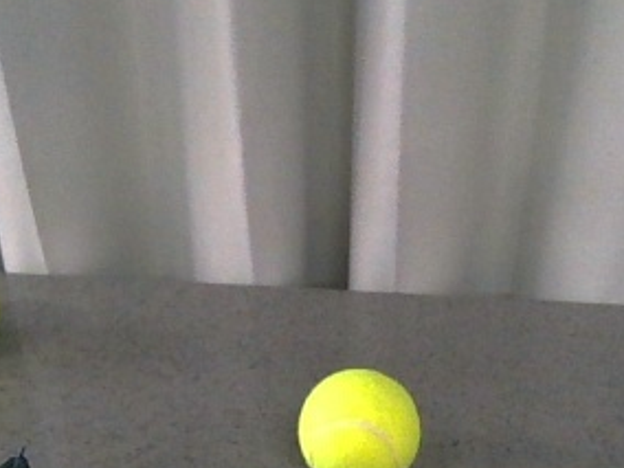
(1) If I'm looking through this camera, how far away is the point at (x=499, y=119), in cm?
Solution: 64.5 cm
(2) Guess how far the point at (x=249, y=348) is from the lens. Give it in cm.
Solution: 62.6 cm
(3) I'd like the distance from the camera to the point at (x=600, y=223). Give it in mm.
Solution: 658 mm
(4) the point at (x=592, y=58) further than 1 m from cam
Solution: No
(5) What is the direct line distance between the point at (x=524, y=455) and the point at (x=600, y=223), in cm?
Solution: 21.7 cm
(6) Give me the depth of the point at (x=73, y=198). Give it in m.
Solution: 0.695 m
